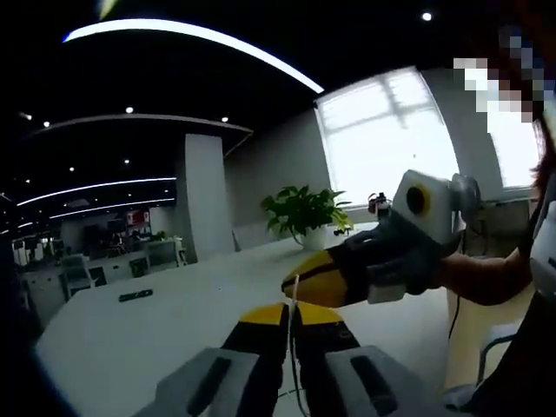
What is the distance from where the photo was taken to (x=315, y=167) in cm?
258.1

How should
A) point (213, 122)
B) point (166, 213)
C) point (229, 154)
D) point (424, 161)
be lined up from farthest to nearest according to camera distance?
point (166, 213) > point (229, 154) > point (213, 122) > point (424, 161)

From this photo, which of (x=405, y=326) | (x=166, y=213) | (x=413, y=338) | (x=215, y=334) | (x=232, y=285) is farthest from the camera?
(x=166, y=213)

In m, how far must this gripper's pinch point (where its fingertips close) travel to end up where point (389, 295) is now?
0.09

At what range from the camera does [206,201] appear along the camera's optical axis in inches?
110.27

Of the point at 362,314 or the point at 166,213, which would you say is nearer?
the point at 362,314

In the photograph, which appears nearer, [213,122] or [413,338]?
[413,338]

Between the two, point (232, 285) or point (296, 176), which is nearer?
point (232, 285)

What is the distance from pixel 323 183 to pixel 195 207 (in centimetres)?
200.7

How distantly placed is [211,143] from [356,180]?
2.50 m

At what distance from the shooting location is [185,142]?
254.6 centimetres

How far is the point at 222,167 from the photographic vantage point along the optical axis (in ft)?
10.04

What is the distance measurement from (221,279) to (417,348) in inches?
25.83

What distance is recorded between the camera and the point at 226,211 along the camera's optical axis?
10.072 ft

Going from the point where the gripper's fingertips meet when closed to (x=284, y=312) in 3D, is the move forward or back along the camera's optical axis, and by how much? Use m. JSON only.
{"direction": "back", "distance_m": 0.026}

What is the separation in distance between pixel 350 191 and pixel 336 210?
61.11 inches

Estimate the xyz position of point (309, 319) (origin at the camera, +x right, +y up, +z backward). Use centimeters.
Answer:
(1.3, -5.4, -8.8)

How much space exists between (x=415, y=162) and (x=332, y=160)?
116.2 centimetres

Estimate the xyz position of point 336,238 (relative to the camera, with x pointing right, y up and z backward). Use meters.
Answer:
(0.325, -0.121, -1.154)

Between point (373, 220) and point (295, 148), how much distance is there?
1.62 metres

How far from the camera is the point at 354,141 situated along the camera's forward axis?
2169 mm

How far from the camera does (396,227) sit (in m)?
0.16

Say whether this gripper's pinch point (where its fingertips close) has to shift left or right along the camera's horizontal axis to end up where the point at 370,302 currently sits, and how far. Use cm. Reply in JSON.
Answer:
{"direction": "right", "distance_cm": 7.4}

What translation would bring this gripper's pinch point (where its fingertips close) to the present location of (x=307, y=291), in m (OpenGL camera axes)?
(0.020, -0.007, -0.015)

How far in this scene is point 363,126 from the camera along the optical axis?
2.03 metres

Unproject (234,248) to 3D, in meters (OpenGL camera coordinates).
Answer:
(-0.919, -0.513, -3.112)

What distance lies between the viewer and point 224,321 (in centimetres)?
33.7
